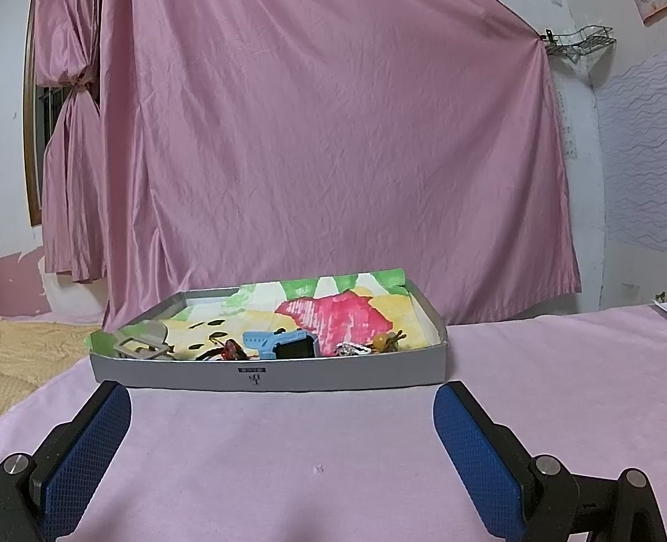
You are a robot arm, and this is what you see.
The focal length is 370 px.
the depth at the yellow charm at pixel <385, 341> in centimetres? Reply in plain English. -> Roughly 34.5 cm.
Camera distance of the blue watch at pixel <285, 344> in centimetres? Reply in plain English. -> The blue watch at pixel <285, 344> sits about 31.1 cm away.
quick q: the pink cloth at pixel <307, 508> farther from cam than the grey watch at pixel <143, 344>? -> no
